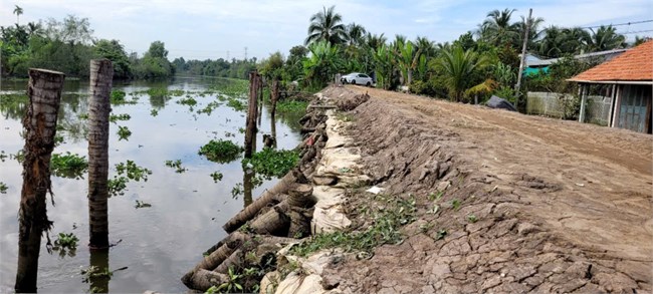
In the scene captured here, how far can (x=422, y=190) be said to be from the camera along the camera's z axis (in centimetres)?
591

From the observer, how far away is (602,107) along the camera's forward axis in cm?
1773

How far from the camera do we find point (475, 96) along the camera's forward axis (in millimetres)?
25688

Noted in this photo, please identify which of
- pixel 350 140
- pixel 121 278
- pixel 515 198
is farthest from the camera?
pixel 350 140

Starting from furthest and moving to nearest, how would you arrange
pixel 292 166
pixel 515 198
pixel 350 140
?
pixel 292 166
pixel 350 140
pixel 515 198

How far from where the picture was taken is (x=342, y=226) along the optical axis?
5.50 m

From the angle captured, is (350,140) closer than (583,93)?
Yes

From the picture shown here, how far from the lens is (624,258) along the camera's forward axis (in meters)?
3.39

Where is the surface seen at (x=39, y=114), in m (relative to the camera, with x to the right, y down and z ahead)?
(-3.21, -0.36, 5.27)

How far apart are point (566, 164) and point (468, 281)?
395cm

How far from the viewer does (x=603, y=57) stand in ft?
87.9

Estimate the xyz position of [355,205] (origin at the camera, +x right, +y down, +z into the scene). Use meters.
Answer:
(0.37, 0.75, 6.06)

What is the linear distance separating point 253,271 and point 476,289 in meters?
2.81

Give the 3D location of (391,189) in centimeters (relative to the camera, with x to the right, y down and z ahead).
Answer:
(88, 58, 643)

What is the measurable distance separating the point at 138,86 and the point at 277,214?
6317 centimetres

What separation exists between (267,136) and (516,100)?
46.8 feet

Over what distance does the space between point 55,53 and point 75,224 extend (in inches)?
2409

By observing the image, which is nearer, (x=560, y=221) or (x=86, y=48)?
(x=560, y=221)

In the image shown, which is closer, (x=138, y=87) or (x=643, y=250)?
(x=643, y=250)

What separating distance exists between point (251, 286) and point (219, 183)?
25.4 feet

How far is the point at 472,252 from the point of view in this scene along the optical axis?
383cm

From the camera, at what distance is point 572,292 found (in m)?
3.00

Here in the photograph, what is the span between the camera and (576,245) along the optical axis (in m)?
3.53
